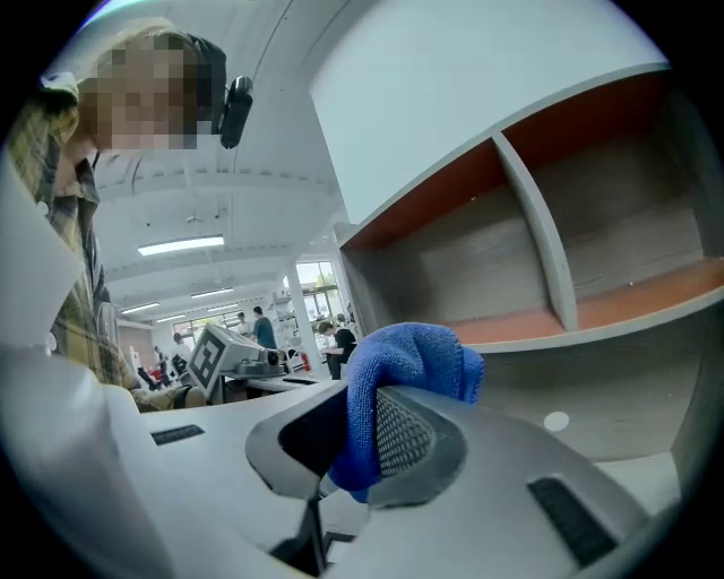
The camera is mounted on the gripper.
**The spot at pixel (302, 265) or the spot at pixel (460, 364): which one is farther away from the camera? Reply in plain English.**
The spot at pixel (302, 265), by depth.

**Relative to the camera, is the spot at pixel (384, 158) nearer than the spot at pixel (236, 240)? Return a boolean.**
True

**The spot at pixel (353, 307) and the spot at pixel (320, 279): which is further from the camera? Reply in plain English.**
I think the spot at pixel (320, 279).

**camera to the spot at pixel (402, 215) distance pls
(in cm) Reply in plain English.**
It's about 25.8 cm away.

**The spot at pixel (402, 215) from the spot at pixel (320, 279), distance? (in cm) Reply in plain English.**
About 363.6 cm, straight-line.

